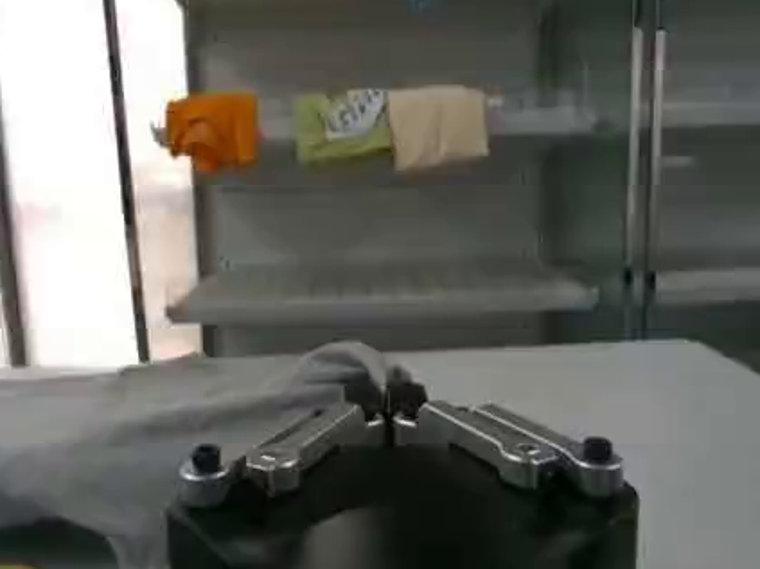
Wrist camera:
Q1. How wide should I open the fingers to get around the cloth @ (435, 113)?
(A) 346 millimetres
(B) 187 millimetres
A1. (B) 187 millimetres

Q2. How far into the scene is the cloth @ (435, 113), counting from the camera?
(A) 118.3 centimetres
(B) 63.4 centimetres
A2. (A) 118.3 centimetres

